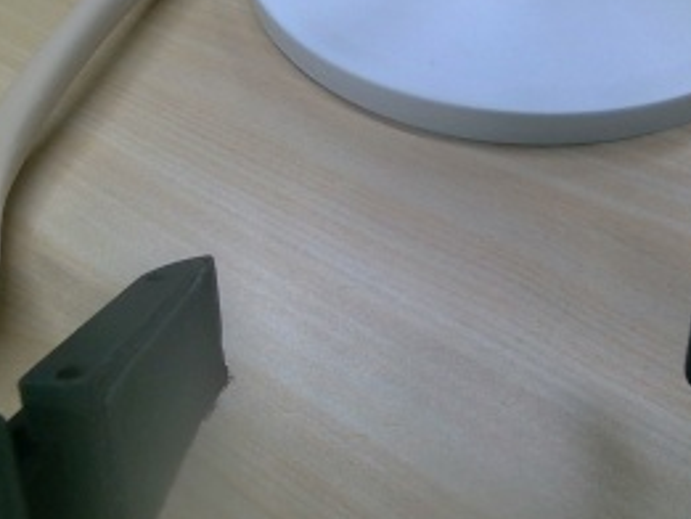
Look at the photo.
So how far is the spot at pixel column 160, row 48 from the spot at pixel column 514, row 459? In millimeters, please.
about 174 mm
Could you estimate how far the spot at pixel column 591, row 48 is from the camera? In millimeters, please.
about 160 mm
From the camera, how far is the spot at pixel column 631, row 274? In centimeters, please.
about 13.8 cm
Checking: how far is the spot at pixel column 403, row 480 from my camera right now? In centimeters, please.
about 12.5 cm
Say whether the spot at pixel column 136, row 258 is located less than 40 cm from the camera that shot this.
yes
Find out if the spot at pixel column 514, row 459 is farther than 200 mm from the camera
no
